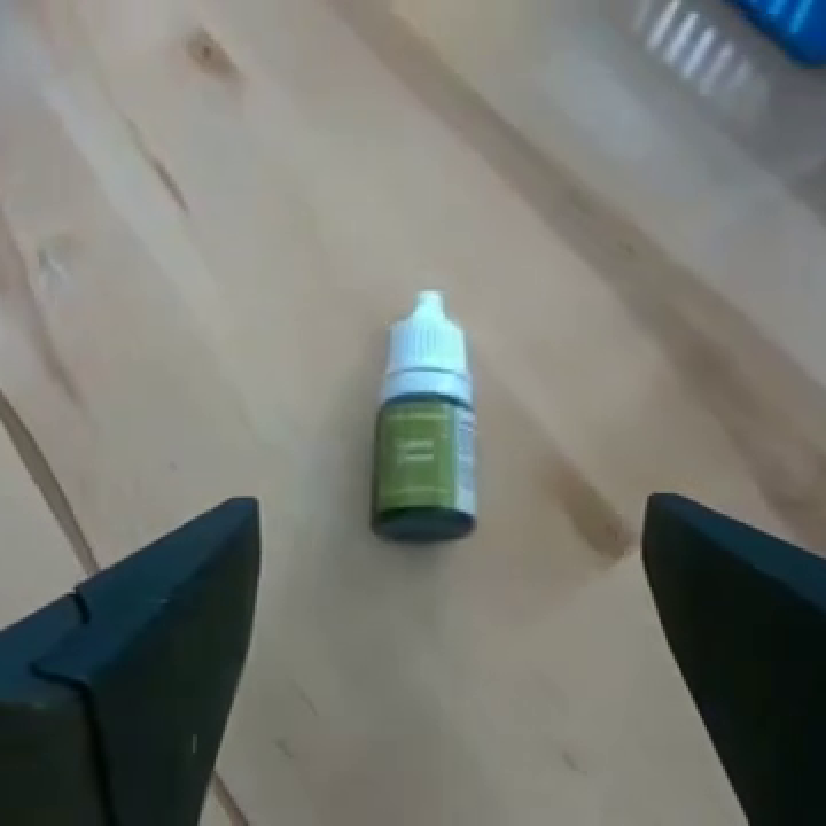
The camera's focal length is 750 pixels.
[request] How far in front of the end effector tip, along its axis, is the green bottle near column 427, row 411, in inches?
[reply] 1.1 in
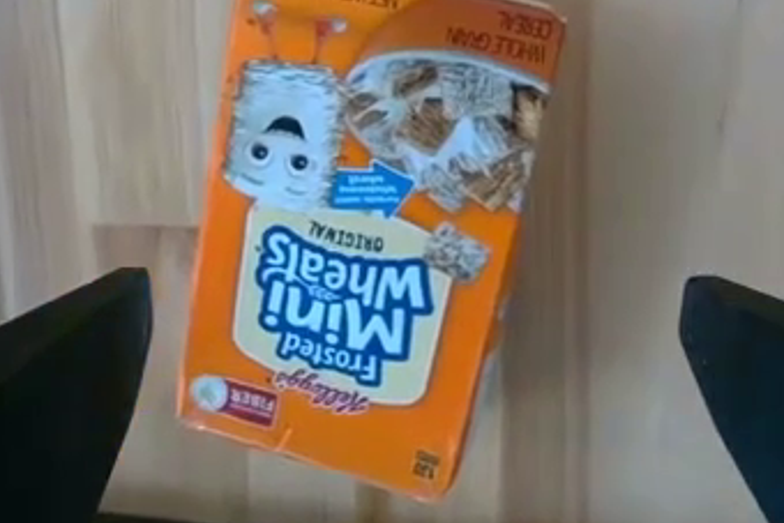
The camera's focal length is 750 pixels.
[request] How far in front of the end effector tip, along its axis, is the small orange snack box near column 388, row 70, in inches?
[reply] 2.6 in
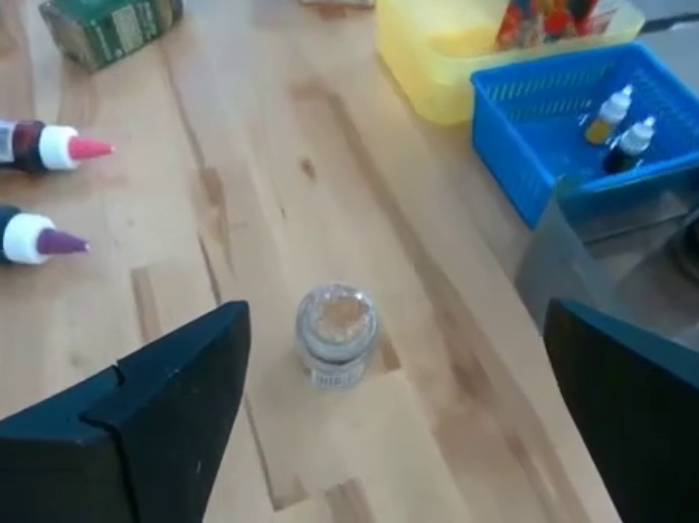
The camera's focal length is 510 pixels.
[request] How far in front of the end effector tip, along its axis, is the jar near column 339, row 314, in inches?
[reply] 4.4 in
